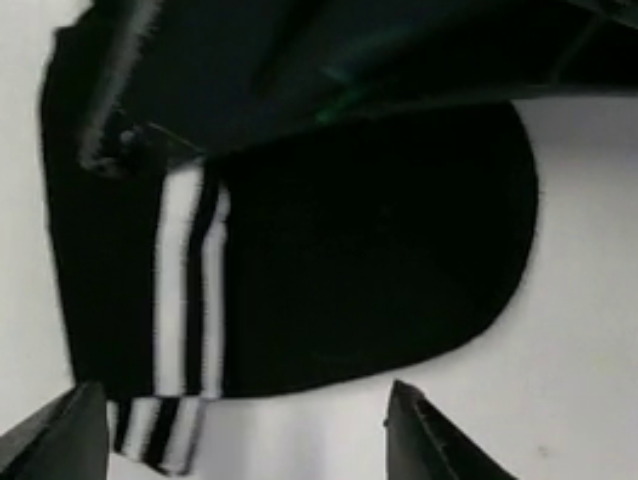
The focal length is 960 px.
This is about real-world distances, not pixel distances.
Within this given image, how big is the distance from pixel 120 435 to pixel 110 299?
0.096 ft

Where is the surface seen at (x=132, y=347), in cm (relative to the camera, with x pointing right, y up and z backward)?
(-3.9, -2.3, -19.8)

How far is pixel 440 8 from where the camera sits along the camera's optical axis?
150 mm

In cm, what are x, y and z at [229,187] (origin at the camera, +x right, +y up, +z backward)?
(-1.9, 1.1, -20.1)

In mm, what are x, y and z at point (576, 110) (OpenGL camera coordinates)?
(54, 27, -205)

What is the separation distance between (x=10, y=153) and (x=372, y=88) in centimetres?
8.6

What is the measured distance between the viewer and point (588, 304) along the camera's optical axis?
0.691 ft

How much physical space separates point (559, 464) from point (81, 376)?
0.356ft

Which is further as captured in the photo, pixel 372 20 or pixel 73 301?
pixel 73 301

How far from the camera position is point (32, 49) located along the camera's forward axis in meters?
0.202

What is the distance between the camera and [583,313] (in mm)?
211

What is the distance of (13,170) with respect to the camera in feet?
0.671

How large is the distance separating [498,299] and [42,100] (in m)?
0.106

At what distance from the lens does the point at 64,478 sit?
4.70 inches

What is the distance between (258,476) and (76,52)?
0.330 ft

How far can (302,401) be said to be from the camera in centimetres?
21.2

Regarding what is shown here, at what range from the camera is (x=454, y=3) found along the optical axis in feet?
0.488

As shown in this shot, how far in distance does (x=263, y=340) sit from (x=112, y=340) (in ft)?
0.106

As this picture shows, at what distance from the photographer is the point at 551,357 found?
212 mm

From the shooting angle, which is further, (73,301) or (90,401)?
(73,301)

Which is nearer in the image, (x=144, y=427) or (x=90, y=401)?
(x=90, y=401)
